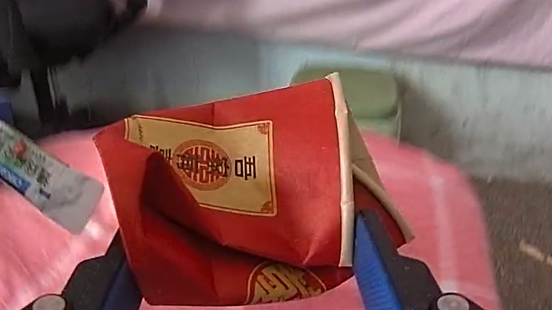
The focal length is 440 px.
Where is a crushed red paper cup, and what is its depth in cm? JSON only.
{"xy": [237, 200], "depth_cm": 10.9}
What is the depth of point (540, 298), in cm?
67.6
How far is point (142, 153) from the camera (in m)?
0.107
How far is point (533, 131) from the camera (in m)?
0.934
